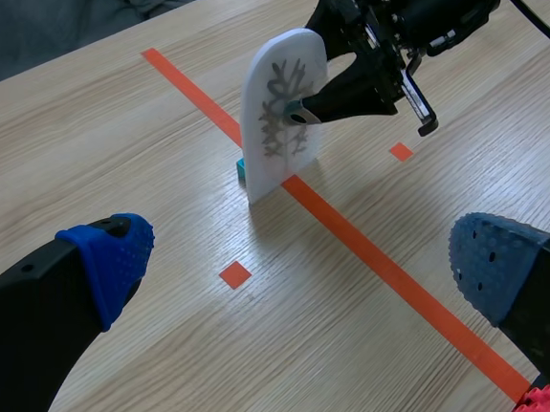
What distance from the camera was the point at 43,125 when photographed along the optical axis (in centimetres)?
41.8

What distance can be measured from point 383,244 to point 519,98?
27.4cm

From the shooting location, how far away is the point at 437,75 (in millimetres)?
467

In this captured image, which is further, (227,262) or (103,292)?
(227,262)

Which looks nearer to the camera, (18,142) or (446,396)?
(446,396)

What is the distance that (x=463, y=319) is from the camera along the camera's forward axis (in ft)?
0.969

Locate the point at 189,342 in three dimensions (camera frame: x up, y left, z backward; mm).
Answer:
(-105, 65, -285)

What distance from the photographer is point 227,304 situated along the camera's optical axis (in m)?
0.302

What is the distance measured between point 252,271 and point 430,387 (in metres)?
0.161

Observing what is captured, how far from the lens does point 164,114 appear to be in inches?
16.82

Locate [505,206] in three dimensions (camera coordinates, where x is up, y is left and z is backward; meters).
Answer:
(0.000, -0.220, -0.357)

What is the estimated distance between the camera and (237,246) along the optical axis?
0.332 m

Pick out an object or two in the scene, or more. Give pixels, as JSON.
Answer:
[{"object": "small teal block", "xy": [241, 169]}]

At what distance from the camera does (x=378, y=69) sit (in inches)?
9.82

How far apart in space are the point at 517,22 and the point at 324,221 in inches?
17.49

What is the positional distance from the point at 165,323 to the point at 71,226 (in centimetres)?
13.7

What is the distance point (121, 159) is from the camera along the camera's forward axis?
390mm

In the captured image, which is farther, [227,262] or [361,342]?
[227,262]
